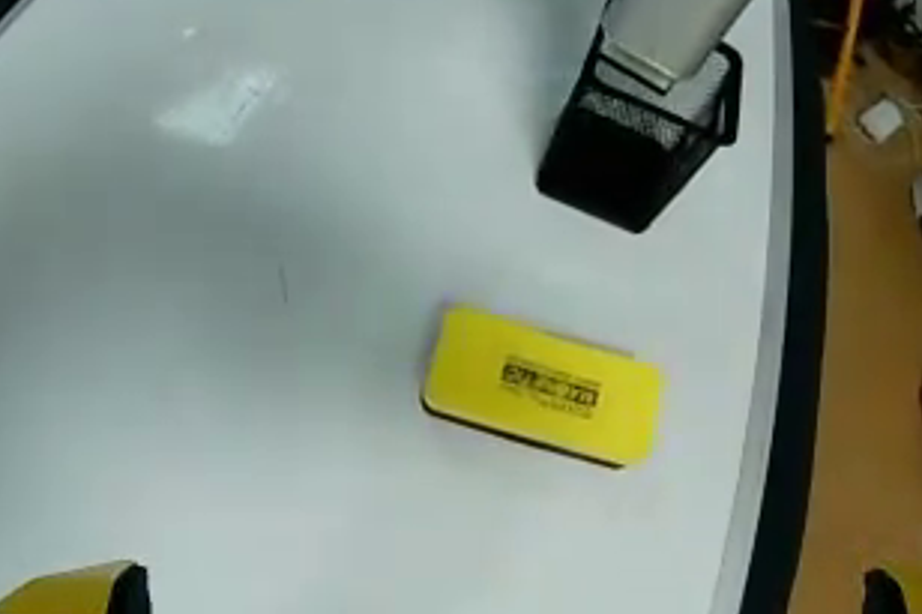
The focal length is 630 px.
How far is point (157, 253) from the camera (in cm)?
29.2
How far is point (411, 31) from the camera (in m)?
0.39
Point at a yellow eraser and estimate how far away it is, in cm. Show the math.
Position in the image: (507, 378)
Edge pixels: (435, 355), (655, 424)
Size in pixels = sqrt((655 - 435)**2 + (424 - 355)**2) = 231 px
Physical size ~ 10.7 cm
Distance from the camera = focal length * physical size / size in pixels = 630 * 10.7 / 231 = 29.2 cm
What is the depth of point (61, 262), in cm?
27.7
